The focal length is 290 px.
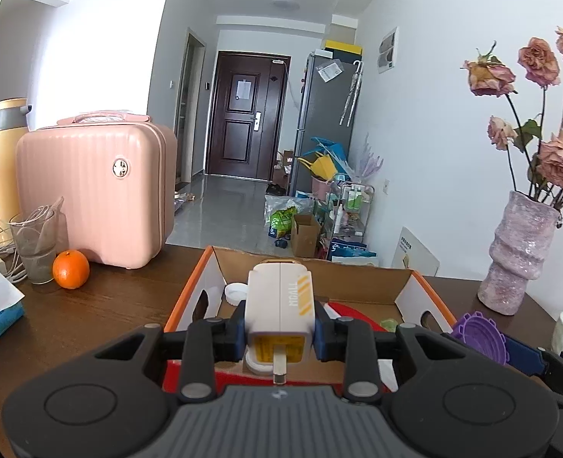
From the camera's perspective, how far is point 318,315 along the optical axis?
12.1 centimetres

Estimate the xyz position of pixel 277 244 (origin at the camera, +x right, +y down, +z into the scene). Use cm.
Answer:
(-3.1, 13.5, 247.4)

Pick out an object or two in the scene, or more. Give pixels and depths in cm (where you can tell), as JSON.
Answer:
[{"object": "open cardboard box", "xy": [313, 267]}, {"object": "yellow thermos", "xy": [0, 166]}, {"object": "pink suitcase", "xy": [92, 189], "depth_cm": 36.6}, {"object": "dark wooden table", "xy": [103, 307], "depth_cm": 33.6}, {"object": "white cap", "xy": [235, 293], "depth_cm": 40.8}]

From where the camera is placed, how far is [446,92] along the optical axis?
1.079 m

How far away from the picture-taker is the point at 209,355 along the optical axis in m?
0.075

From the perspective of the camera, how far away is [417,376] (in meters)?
0.060

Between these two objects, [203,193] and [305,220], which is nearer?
[305,220]

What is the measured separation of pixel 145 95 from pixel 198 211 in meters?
1.373

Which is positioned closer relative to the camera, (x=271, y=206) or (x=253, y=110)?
(x=271, y=206)

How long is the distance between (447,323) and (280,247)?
2161 millimetres

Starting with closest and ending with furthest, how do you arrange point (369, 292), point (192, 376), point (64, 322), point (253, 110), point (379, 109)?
point (192, 376) < point (64, 322) < point (369, 292) < point (379, 109) < point (253, 110)

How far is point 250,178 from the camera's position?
477.0 cm

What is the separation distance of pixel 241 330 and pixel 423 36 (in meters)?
1.851

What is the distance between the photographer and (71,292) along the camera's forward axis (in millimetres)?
346

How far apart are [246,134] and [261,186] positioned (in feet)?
3.062

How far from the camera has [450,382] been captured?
2.15 inches

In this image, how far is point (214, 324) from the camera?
97mm

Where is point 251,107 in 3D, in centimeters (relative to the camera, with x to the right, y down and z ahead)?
(-49.3, -198.7, 436.5)
